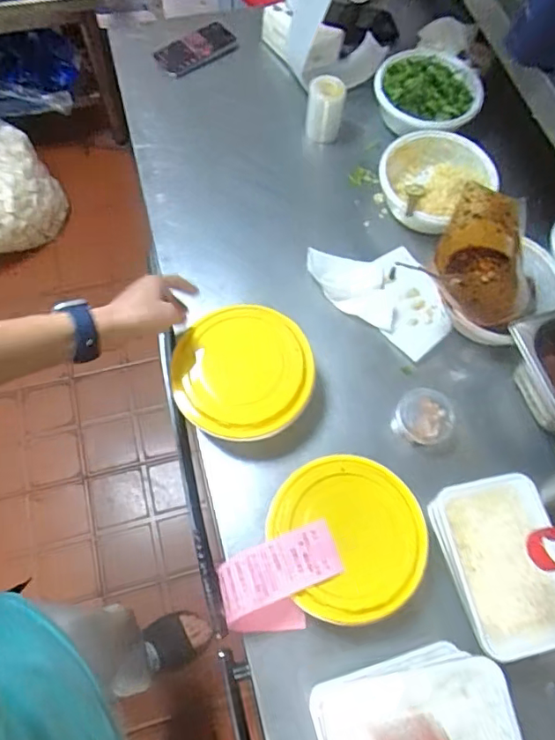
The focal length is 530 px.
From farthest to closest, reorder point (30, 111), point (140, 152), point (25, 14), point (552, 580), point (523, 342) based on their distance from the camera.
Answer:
point (30, 111), point (25, 14), point (140, 152), point (523, 342), point (552, 580)

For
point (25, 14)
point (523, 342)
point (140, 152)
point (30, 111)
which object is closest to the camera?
point (523, 342)

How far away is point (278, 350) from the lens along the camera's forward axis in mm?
629

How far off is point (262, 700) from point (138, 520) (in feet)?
2.99

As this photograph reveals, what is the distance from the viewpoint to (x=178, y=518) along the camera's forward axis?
1.39 m

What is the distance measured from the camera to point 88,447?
4.735ft

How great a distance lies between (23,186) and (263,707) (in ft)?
5.16

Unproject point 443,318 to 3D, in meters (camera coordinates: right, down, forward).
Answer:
(0.232, -0.072, 0.738)

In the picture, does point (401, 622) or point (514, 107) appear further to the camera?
point (514, 107)

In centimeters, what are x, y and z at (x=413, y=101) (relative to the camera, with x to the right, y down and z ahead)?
(22.0, -43.5, 85.4)

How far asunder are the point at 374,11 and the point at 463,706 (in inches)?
47.23

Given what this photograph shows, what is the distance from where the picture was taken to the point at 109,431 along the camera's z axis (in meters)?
1.47

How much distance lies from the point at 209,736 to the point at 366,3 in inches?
62.51

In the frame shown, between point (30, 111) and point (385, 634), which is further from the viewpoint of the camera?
point (30, 111)

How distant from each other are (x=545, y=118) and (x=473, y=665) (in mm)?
604

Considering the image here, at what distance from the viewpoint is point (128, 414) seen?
1483mm

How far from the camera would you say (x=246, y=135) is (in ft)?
2.80

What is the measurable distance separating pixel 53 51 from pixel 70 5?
0.21 metres

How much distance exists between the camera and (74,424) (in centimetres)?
147.3

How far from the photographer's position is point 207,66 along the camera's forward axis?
0.91m

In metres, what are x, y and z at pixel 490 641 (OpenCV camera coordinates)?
(0.206, 0.263, 0.511)

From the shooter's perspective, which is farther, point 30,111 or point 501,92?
point 30,111

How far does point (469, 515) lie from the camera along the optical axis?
1.841ft
